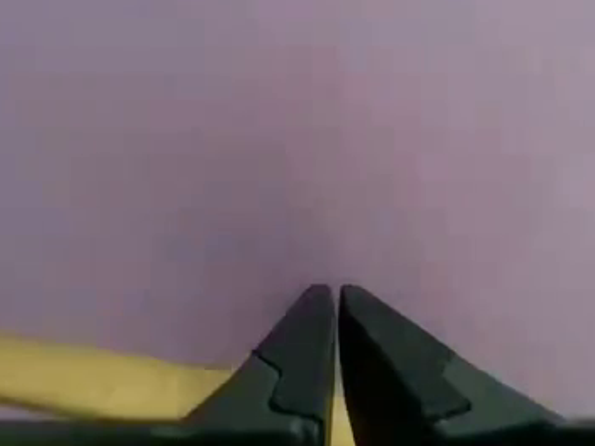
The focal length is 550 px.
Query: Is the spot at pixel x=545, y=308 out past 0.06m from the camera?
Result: Yes
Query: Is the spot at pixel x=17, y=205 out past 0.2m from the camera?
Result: No
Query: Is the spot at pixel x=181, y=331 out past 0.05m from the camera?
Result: Yes
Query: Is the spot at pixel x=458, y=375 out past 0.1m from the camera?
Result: No
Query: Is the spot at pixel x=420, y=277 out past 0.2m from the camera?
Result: No
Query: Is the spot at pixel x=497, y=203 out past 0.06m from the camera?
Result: Yes
